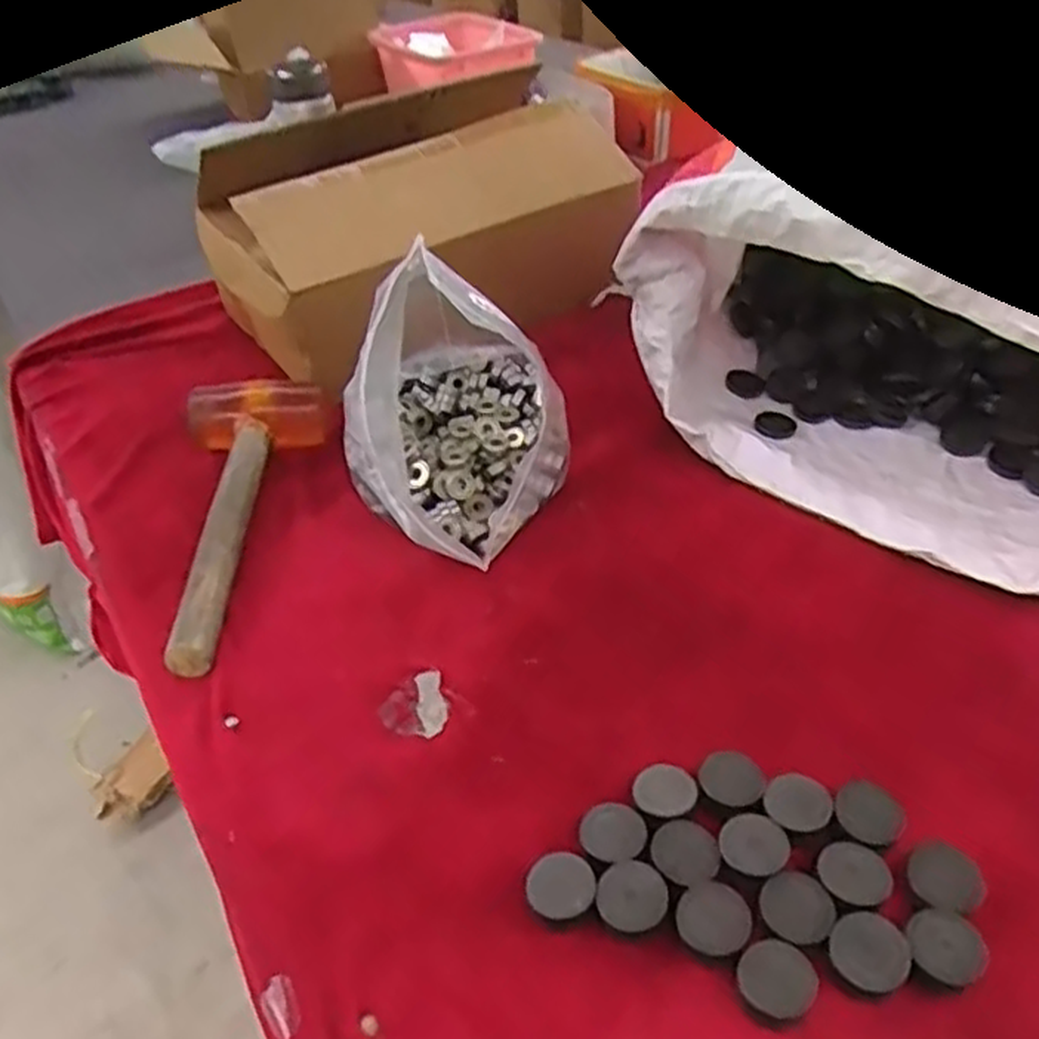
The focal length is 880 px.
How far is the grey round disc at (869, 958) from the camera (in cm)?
39.0
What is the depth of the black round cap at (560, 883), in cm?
42.7
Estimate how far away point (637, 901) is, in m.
0.414
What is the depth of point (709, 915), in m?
0.404
